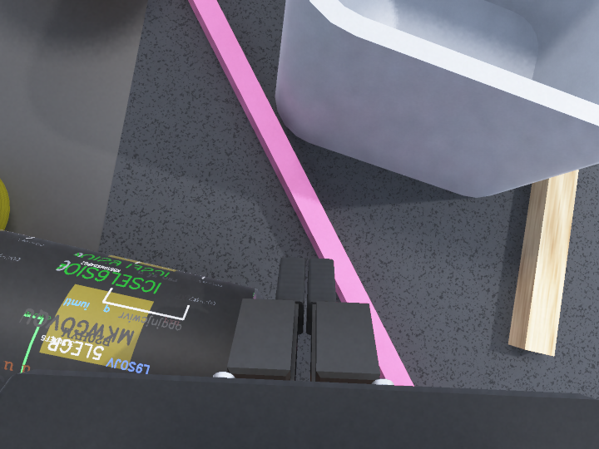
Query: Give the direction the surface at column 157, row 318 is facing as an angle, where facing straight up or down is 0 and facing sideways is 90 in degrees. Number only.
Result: 33
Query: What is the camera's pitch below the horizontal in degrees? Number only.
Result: 81
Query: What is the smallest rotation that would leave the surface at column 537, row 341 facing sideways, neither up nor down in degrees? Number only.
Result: 90
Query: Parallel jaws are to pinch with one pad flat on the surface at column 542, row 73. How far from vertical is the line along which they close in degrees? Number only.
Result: 90
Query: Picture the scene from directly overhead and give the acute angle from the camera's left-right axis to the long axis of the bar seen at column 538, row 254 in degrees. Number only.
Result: 77
